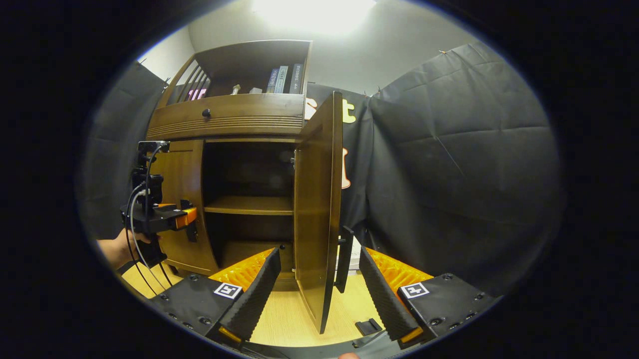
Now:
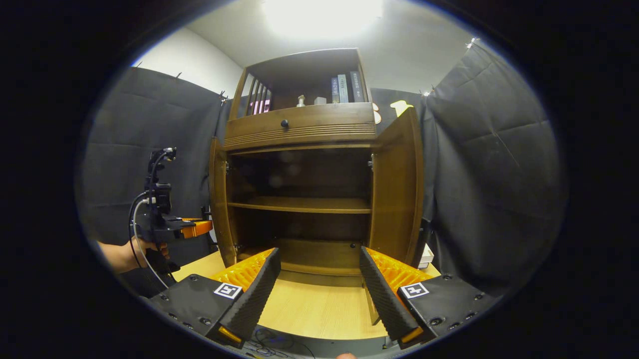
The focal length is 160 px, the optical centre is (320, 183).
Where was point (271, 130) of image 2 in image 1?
[192, 120]
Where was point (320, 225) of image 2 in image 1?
[247, 226]
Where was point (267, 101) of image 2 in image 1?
[203, 91]
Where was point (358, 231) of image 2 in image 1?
[286, 231]
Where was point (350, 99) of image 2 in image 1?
[285, 91]
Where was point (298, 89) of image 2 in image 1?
[238, 79]
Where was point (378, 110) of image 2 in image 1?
[315, 107]
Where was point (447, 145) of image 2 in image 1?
[383, 146]
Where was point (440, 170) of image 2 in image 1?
[373, 170]
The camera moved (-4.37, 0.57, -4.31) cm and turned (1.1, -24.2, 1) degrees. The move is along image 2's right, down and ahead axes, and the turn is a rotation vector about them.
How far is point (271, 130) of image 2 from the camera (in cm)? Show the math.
Same point in image 1: (192, 120)
Lens distortion: too large to triangulate
Estimated depth ~ 49.7 cm
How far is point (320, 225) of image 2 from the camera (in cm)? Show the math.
Same point in image 1: (247, 226)
Lens distortion: too large to triangulate
Estimated depth ~ 92.8 cm
